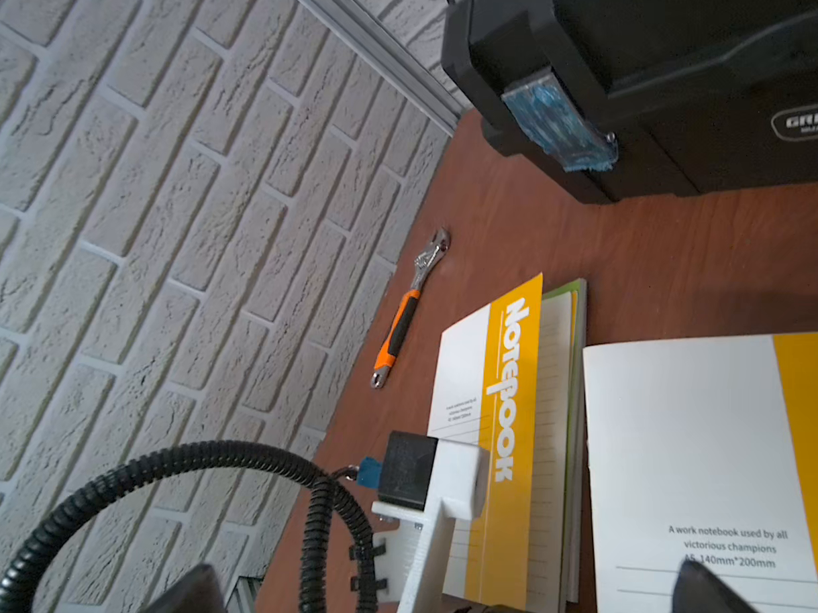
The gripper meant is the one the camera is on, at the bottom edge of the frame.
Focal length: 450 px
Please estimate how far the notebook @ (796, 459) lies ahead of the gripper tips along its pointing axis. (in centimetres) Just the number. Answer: 7.8
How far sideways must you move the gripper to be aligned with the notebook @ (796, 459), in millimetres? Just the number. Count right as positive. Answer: +136
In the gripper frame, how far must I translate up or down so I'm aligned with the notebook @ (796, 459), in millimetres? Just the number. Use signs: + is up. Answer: -34
